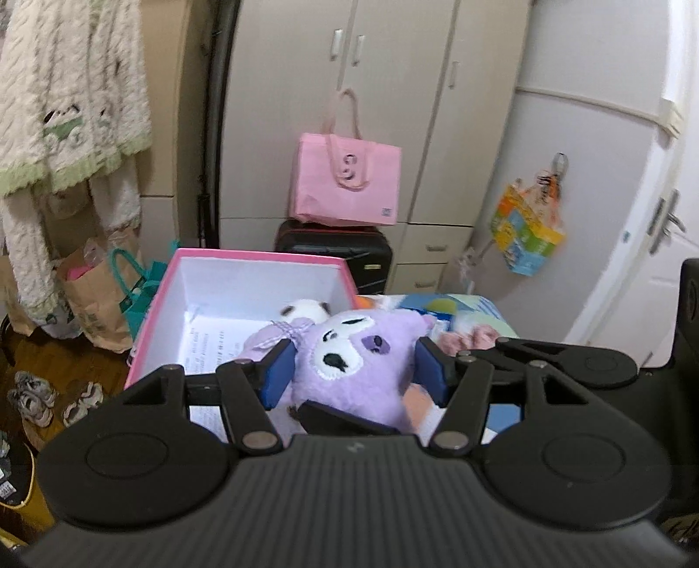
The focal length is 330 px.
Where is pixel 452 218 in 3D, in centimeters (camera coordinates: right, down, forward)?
(42.2, -21.9, 133.5)

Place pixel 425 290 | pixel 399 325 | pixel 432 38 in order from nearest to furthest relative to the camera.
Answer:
pixel 399 325
pixel 432 38
pixel 425 290

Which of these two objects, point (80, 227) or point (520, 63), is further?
point (520, 63)

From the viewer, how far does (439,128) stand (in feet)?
3.567

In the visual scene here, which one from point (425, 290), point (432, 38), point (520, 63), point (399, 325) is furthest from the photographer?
point (425, 290)

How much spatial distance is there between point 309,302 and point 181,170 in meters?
0.954

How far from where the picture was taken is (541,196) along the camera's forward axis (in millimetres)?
960

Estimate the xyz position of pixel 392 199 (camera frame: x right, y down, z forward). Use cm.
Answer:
(12.6, -22.2, 101.9)

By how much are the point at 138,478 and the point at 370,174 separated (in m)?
1.008

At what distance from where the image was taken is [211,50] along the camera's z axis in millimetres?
924

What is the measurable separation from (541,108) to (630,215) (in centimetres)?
56.9

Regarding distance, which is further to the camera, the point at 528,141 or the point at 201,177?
the point at 201,177

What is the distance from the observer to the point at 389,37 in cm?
85.2

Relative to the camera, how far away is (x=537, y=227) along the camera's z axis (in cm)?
91.3

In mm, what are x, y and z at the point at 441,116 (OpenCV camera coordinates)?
(322, -556, 1061)

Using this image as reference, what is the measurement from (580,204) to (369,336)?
3.366 feet

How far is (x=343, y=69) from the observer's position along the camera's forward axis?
0.879m

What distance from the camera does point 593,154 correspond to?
0.775m

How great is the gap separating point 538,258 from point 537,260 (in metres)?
0.012

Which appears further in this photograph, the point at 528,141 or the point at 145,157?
the point at 528,141

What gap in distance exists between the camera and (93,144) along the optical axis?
1.903ft

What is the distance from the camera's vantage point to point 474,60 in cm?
96.2

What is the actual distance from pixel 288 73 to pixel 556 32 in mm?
1033
